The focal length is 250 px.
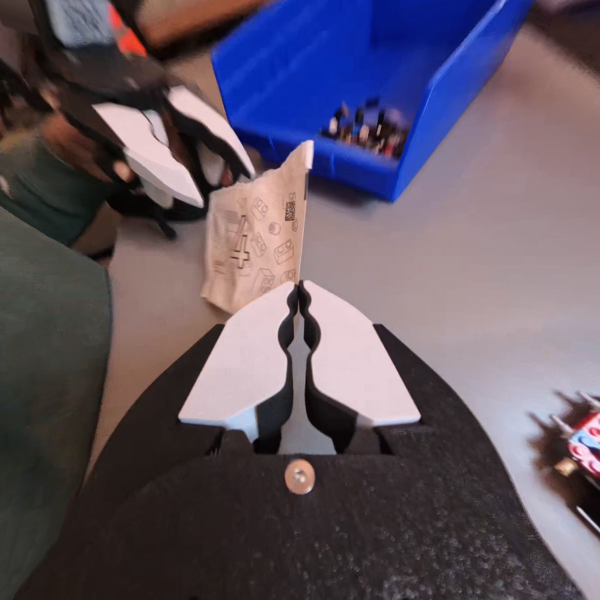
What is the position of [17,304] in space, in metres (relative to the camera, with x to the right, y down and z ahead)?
(-0.210, 0.003, 0.187)

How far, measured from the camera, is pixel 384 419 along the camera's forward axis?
2.51 inches

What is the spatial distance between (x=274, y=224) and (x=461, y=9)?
0.395 m

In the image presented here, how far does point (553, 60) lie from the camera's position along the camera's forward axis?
11.29 inches

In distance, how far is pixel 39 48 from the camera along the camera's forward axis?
1.315 ft

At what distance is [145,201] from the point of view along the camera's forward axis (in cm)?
30.5

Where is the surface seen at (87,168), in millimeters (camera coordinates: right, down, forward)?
(-212, -131, 251)

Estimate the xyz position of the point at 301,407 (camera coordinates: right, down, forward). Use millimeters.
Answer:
(1, 80, 186)

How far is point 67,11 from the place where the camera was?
168mm

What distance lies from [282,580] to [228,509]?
0.52 inches

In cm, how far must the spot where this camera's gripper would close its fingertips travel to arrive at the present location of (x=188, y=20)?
64.8

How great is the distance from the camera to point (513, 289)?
0.191 meters

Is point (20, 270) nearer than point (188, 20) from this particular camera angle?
Yes

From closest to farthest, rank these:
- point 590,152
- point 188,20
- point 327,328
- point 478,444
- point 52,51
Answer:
point 478,444 → point 327,328 → point 52,51 → point 590,152 → point 188,20

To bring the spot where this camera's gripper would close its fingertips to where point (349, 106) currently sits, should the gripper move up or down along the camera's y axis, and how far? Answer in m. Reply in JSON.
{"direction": "up", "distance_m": 0.244}

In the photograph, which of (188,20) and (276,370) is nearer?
(276,370)

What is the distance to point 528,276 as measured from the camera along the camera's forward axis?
0.192 meters

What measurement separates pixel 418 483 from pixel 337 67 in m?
0.468

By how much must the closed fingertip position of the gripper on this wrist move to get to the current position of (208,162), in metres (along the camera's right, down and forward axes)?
(-0.086, -0.121, 0.092)

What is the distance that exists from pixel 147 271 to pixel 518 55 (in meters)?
0.507

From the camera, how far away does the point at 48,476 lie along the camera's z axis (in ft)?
0.568

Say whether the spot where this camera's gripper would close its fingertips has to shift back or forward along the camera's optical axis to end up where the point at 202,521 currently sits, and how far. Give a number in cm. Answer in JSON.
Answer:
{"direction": "back", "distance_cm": 10.1}

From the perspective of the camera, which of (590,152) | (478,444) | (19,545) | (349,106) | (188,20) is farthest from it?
(188,20)

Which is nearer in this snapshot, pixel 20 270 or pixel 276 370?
pixel 276 370

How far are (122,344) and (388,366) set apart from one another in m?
0.259

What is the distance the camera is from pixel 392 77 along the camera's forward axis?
13.20 inches

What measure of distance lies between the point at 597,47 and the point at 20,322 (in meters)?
0.622
